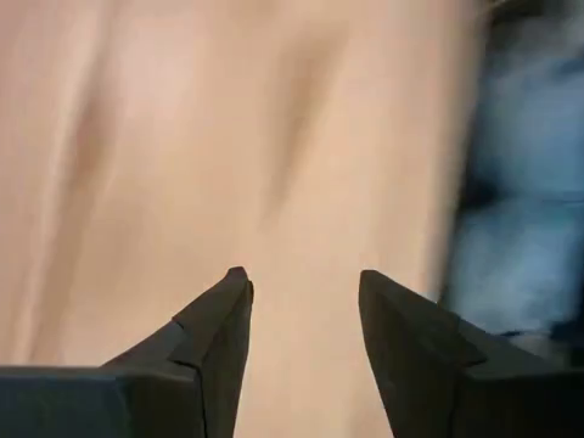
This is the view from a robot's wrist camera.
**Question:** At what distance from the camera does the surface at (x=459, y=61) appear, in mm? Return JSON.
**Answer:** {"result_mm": 307}

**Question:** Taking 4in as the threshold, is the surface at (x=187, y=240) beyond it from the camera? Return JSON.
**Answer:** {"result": true}

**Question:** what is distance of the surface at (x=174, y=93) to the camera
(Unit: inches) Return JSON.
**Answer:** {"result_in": 8.1}

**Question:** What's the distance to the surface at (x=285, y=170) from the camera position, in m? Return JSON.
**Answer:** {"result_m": 0.234}

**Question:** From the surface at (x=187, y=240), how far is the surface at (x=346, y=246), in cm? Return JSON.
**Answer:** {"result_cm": 10.0}

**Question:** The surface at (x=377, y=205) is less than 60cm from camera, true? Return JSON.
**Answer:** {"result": true}

